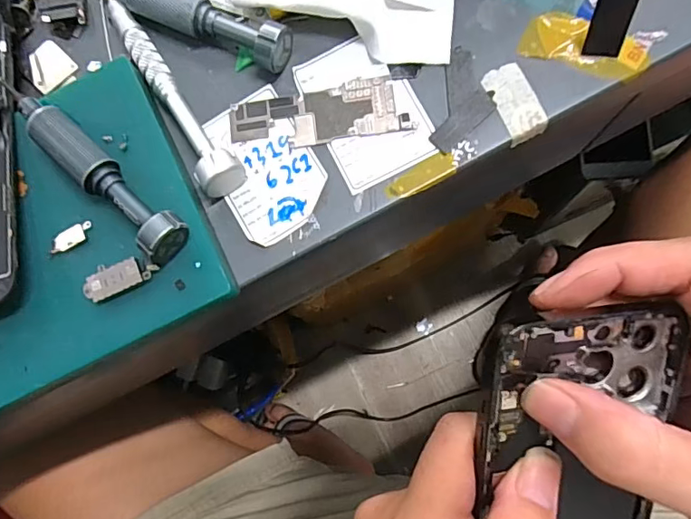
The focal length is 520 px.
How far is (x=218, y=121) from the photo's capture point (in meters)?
0.214

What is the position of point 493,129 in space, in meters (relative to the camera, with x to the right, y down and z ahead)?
(0.056, -0.050, 0.206)

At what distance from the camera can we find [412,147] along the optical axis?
207 millimetres

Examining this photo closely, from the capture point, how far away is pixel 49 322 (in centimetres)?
18.8

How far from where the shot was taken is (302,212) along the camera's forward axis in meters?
0.206

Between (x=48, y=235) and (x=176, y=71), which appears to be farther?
(x=176, y=71)

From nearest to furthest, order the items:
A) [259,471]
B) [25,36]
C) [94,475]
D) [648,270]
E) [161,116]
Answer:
[648,270], [161,116], [25,36], [94,475], [259,471]

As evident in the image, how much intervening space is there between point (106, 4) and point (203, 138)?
0.266 feet

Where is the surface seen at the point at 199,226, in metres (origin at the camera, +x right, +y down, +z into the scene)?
(-0.054, -0.012, 0.189)

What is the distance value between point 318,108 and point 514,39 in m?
0.081

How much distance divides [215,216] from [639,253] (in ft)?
0.504

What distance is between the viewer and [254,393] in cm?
67.6

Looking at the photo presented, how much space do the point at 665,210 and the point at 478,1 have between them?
337 mm

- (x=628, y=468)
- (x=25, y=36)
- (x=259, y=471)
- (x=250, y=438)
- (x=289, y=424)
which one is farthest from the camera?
(x=289, y=424)

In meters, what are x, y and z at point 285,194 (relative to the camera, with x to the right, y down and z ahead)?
(-0.024, -0.026, 0.207)

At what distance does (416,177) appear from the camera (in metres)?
0.205

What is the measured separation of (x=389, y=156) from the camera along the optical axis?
0.207m

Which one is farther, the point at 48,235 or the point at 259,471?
the point at 259,471

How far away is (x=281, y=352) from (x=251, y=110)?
0.510m

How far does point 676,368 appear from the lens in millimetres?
196

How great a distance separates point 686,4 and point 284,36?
0.503 ft

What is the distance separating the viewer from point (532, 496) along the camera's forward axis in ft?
0.594

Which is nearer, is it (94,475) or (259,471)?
(94,475)
